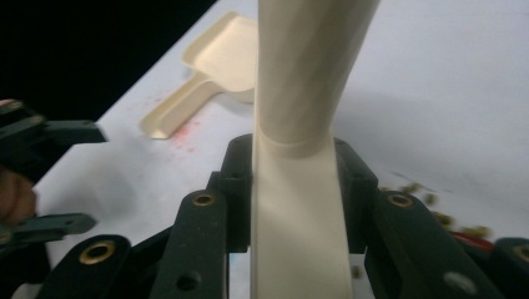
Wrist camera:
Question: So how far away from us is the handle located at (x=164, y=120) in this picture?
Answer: 26.0 centimetres

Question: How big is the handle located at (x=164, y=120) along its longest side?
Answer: 8.4 centimetres

